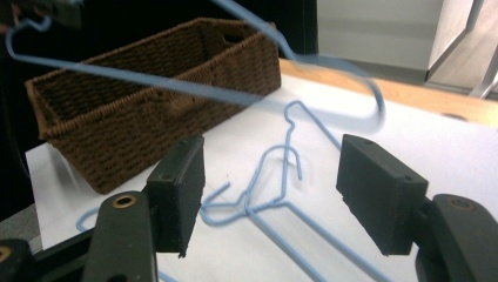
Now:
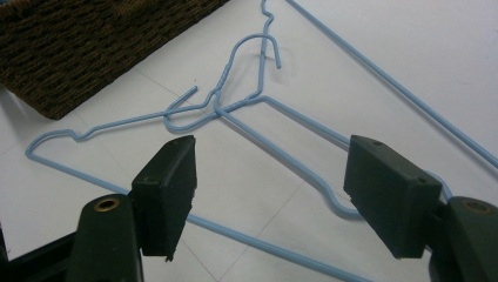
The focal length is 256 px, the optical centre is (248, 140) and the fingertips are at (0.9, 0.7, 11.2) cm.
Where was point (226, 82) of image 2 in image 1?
[255, 184]
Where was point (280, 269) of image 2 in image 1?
out of view
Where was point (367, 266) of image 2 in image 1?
out of view
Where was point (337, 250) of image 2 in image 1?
out of view
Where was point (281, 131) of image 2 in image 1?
[300, 237]
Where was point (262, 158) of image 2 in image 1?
[284, 261]
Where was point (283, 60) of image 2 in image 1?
[303, 169]
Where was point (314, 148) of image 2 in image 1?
[328, 258]
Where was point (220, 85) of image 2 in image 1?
[250, 187]
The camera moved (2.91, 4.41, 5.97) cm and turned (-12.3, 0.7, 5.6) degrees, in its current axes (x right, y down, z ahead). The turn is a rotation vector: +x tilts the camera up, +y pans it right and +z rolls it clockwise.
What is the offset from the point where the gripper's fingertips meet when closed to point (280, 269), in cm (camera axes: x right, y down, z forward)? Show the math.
Same point in image 1: out of view, so can't triangulate
Depth ≈ 15.2 cm
Right of the camera = (x - centre x) × depth / focal length = (280 - 248) × 15.2 / 256 = 1.9 cm
Down from the camera = (y - centre y) × depth / focal length = (269 - 140) × 15.2 / 256 = 7.7 cm
From the fingertips = (right, down, depth) - fingertips = (1.9, 7.7, 15.2) - (0.9, 0.7, 11.2) = (1.0, 7.0, 4.0) cm
Would closing now pinch that exact spot? no
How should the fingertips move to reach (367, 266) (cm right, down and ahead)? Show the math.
Same point in image 1: out of view, so can't triangulate
Depth ≈ 14.2 cm
Right of the camera = (x - centre x) × depth / focal length = (367 - 248) × 14.2 / 256 = 6.6 cm
Down from the camera = (y - centre y) × depth / focal length = (266 - 140) × 14.2 / 256 = 7.0 cm
From the fingertips = (right, down, depth) - fingertips = (6.6, 7.0, 14.2) - (0.9, 0.7, 11.2) = (5.7, 6.3, 3.0) cm
Would closing now pinch that exact spot? no
